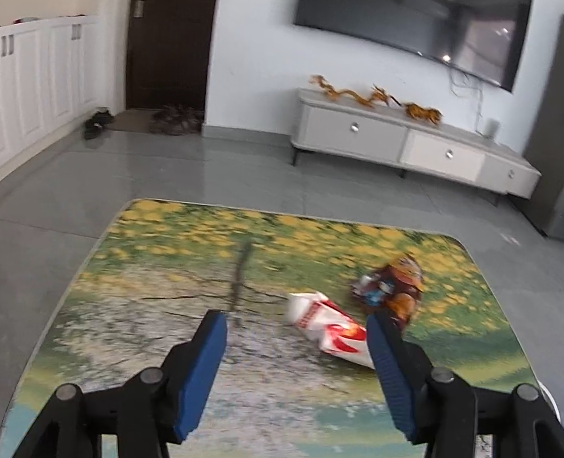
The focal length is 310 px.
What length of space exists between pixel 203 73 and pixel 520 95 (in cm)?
251.9

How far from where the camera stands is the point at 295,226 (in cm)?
48.0

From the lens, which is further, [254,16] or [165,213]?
[254,16]

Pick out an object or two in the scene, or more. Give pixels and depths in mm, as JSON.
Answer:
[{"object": "white-and-red wrapper", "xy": [331, 328], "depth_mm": 299}, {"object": "table", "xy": [150, 298], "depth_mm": 324}]

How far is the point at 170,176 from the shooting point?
1516 millimetres

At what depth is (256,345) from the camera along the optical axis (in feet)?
0.973

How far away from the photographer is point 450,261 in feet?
1.491

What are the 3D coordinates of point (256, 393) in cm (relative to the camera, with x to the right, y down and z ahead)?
(-2.4, 15.1, 25.3)

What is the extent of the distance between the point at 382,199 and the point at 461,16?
1.350 m

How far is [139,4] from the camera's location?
1912mm

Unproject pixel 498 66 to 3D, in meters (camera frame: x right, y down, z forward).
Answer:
(1.450, -1.126, 1.485)

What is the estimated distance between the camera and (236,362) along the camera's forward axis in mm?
277

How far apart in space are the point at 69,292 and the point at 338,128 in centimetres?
158.4

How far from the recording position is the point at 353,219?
1.414 m

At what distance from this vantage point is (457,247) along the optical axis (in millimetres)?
493

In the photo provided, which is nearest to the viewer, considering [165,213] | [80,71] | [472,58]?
[165,213]

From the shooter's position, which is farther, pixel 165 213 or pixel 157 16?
pixel 157 16

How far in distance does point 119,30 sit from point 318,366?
2.879 metres
